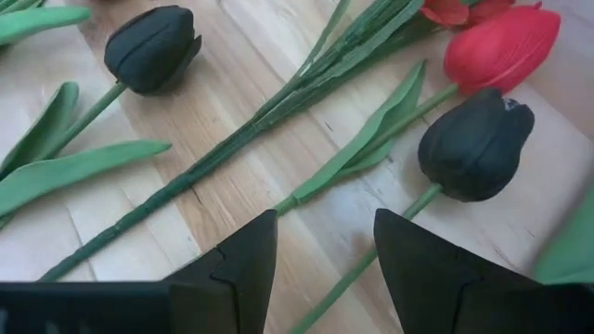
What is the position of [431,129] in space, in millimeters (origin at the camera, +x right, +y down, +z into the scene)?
(53, -16, 121)

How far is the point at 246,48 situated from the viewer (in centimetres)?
16.4

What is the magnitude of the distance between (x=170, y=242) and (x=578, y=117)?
19.8 centimetres

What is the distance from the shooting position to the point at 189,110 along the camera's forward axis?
0.502ft

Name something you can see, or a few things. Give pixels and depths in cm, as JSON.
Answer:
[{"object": "dark tulip", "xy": [476, 144], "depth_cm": 10.8}]

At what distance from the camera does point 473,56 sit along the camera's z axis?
127 mm

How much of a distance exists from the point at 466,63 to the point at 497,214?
0.220ft

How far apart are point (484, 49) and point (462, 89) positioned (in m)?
0.021

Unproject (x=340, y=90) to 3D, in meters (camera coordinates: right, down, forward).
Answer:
(0.021, -0.039, 0.152)

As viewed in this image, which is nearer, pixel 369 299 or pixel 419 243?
pixel 419 243

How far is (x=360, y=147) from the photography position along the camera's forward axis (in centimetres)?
13.0

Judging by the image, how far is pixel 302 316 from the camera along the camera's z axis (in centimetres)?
12.0

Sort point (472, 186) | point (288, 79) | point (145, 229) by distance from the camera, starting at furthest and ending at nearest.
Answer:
point (288, 79) > point (145, 229) > point (472, 186)

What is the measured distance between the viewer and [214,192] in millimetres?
138

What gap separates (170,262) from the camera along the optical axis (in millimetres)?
129

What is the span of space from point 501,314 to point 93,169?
154mm

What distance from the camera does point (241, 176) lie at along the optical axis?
0.140 metres

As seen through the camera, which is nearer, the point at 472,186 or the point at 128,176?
the point at 472,186
